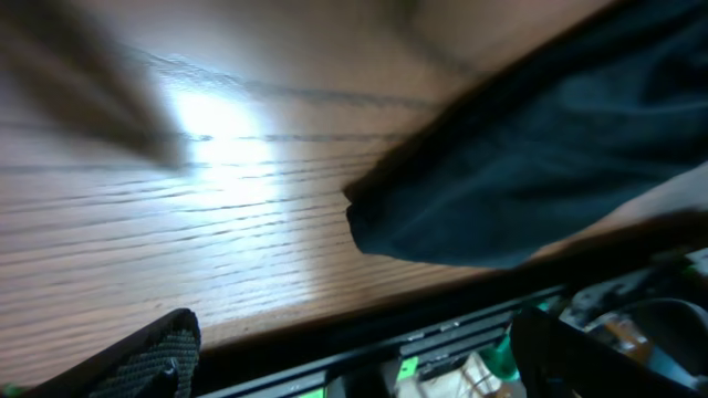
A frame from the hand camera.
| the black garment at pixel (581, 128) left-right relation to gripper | right |
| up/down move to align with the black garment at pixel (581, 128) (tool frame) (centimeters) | 2.8 up |
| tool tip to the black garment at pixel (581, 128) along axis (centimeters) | 9.8 |
